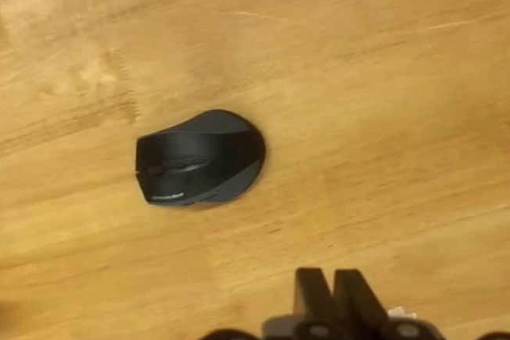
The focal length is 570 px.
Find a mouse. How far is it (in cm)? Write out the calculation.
Position in the image: (203, 157)
Endpoints: (135, 163), (267, 152)
Size in pixels = sqrt((267 - 135)^2 + (163 - 152)^2) = 132 px
True size: about 10.4 cm
Depth = focal length * true size / size in pixels = 570 * 10.4 / 132 = 44.9 cm
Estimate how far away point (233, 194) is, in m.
0.456
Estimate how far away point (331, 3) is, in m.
0.432
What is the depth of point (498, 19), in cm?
42.6
